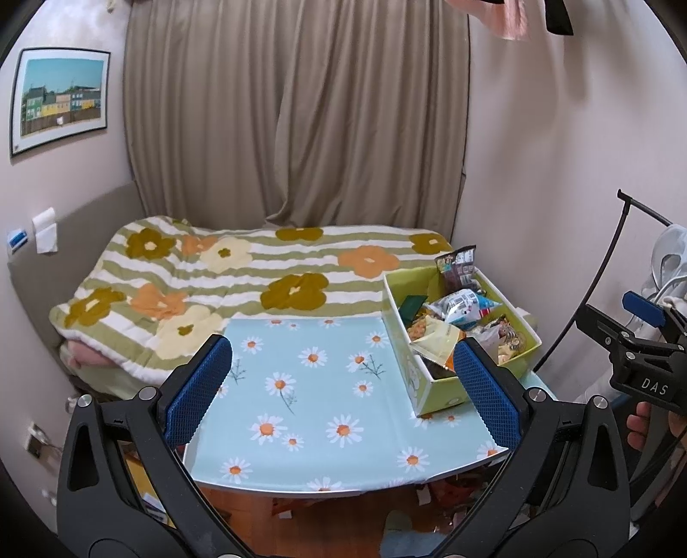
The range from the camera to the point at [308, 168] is 59 in.
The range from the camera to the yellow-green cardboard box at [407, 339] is 18 in.
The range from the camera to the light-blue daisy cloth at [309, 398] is 18 in.
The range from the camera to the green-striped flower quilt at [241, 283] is 43 in.
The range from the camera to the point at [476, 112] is 47 in.
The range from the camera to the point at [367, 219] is 65 in.
